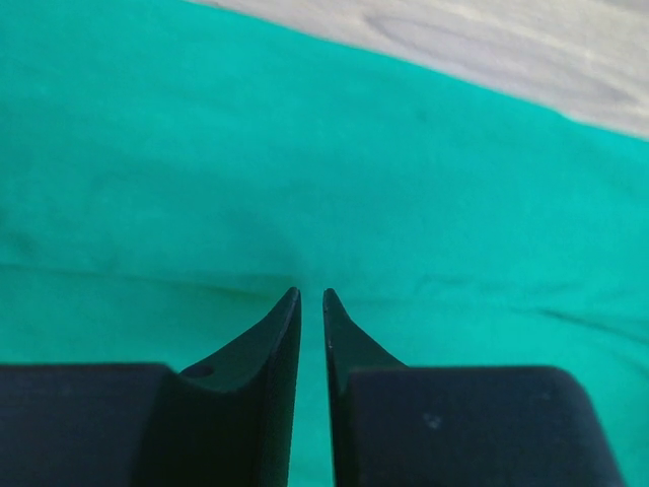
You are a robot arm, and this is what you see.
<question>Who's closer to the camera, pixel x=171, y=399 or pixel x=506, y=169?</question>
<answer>pixel x=171, y=399</answer>
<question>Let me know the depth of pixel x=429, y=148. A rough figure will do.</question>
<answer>0.18 meters</answer>
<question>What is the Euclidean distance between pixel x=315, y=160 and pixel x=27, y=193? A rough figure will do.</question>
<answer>0.11 meters</answer>
